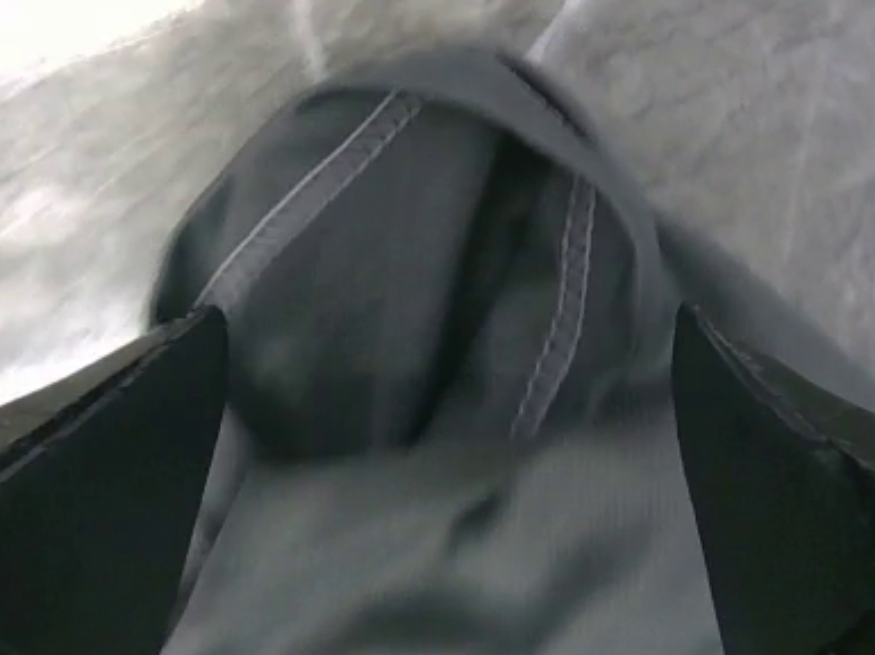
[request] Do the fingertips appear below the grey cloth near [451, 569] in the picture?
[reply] no
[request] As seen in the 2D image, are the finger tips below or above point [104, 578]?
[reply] above
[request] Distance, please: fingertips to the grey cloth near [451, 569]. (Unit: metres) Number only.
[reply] 0.055
